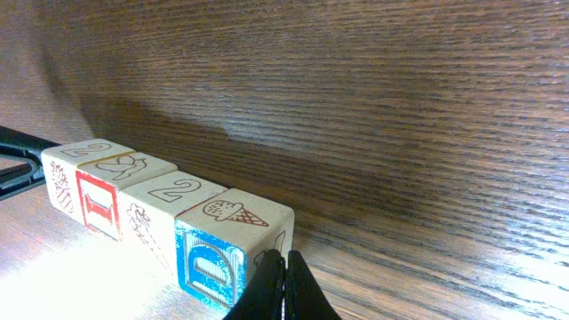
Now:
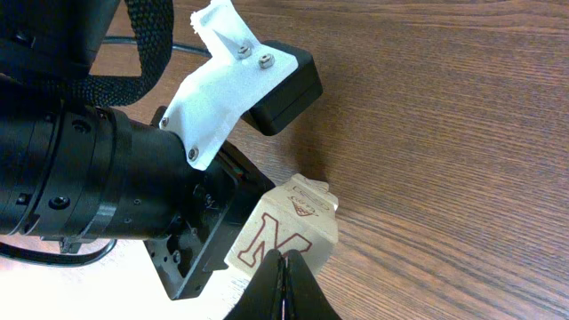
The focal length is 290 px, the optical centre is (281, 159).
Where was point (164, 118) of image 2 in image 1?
out of view
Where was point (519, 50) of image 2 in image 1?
out of view
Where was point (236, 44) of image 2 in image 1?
out of view
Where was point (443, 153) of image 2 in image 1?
[163, 50]
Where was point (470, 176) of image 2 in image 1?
[197, 74]
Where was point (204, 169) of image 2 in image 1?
out of view
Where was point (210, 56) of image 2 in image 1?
out of view
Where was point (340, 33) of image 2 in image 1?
out of view
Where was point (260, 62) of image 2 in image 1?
out of view
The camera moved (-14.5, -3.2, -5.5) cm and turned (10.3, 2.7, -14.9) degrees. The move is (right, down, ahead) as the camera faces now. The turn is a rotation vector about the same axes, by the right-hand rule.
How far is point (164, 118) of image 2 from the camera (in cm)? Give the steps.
Same point in image 1: out of view, so can't triangulate
Depth by eye: about 16.3 cm
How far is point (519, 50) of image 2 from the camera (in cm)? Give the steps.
Same point in image 1: out of view, so can't triangulate
Depth by eye: about 16.3 cm
